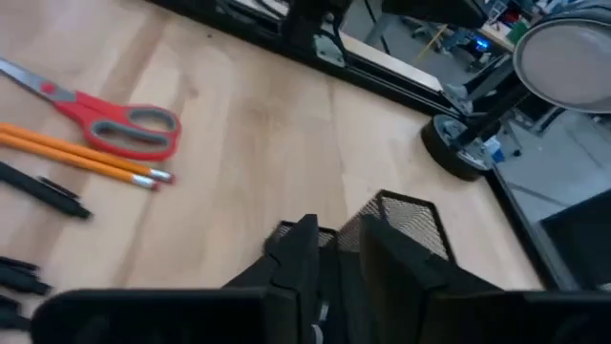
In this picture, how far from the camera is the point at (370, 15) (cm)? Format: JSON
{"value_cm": 315.6}
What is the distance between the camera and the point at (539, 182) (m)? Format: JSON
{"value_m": 2.815}
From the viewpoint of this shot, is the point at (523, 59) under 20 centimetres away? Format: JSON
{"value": false}
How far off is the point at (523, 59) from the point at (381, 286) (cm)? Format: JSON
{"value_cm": 37.3}
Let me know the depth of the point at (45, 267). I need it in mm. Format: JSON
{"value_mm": 187}
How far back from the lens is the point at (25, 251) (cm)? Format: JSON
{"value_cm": 18.7}
